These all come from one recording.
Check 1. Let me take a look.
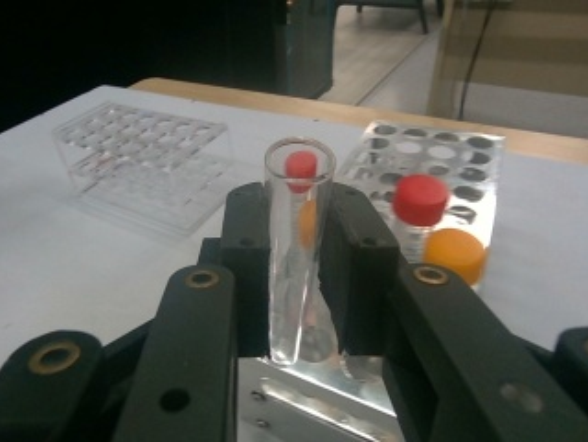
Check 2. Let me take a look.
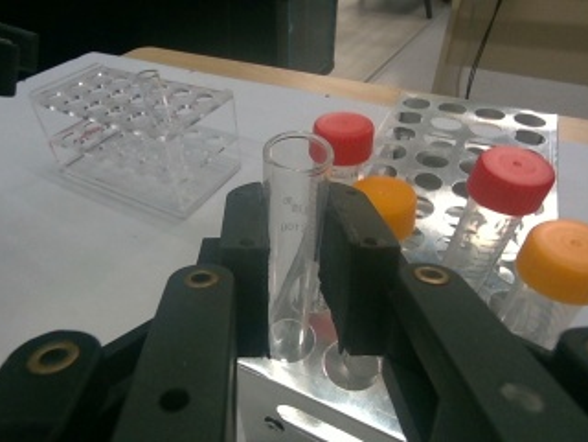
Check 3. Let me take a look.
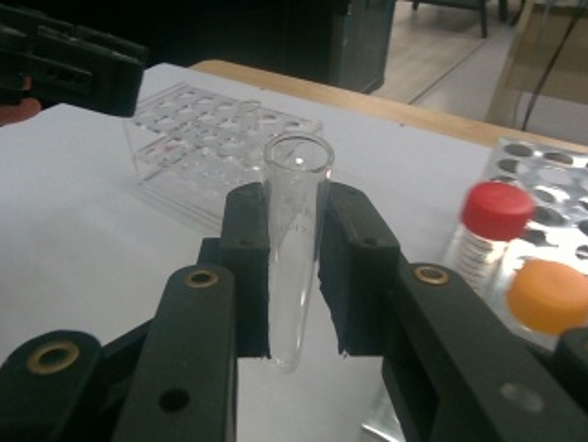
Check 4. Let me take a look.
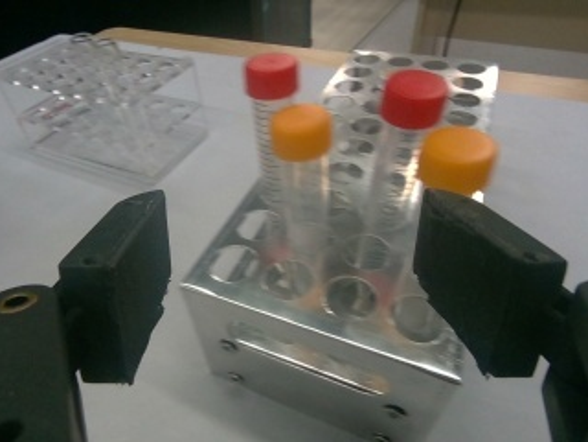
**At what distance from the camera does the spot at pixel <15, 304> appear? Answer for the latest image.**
6.6 cm

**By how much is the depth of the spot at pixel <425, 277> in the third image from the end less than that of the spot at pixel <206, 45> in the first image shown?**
132.5 cm

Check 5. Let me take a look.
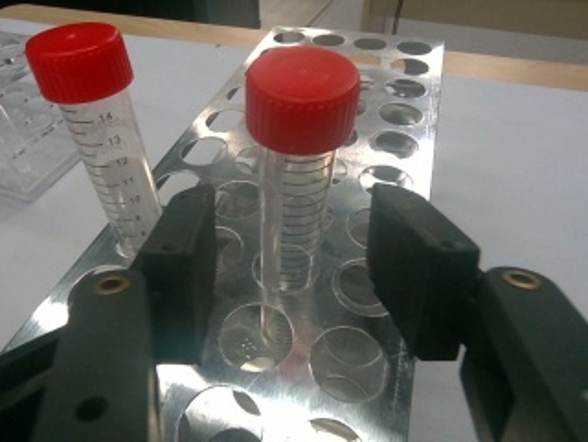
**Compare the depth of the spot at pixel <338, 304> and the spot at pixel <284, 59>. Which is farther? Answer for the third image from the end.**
the spot at pixel <284, 59>

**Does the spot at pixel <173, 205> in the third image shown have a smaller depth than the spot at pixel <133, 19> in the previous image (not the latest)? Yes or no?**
yes

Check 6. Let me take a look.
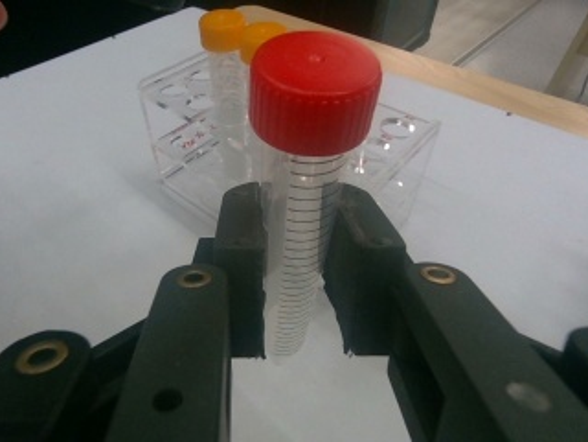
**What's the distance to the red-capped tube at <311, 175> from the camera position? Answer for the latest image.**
7.3 cm

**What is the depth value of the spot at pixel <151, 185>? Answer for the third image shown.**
37.3 cm

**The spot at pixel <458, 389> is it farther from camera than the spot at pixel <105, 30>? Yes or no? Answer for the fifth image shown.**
yes

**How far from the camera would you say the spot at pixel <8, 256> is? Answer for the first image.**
33.6 cm

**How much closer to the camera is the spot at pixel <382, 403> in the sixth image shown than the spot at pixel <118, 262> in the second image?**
8.9 cm

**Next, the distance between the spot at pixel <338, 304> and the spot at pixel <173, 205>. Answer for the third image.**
29.0 cm

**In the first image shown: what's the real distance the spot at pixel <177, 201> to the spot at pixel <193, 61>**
121.0 cm

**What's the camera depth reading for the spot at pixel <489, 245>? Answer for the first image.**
32.9 cm

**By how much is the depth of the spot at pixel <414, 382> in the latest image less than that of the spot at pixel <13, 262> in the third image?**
22.0 cm

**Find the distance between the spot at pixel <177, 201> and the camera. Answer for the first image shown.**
34.1 cm

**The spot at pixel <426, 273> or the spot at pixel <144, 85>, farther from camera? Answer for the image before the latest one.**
the spot at pixel <144, 85>

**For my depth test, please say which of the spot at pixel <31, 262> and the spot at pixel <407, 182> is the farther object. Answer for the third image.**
the spot at pixel <407, 182>

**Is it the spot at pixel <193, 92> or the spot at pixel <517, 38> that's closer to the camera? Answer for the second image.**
the spot at pixel <193, 92>

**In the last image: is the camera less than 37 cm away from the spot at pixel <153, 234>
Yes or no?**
yes

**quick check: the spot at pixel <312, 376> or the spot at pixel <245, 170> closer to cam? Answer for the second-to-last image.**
the spot at pixel <312, 376>

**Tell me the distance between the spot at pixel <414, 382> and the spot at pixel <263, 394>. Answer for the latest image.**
12.7 cm

